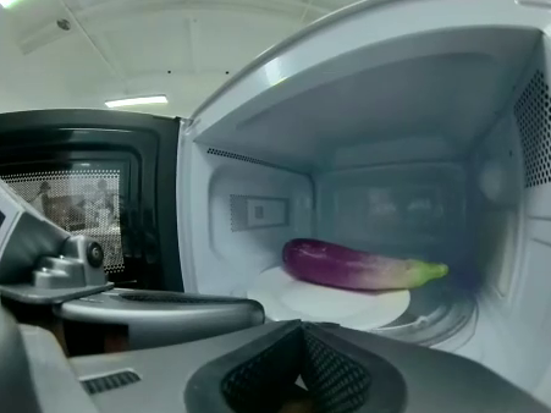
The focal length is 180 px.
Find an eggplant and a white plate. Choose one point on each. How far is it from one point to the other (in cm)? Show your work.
Eggplant: at (314, 262), depth ≈ 18.7 cm
White plate: at (284, 296), depth ≈ 16.6 cm
Offset across the image ≈ 4.1 cm
Depth offset = 18.7 − 16.6 = 2.1 cm
Distance = √(offset across the image² + depth offset²) = √(4.1² + 2.1²) = 4.6 cm
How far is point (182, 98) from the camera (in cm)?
290.3
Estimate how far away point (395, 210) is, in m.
0.296
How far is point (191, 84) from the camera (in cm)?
266.3
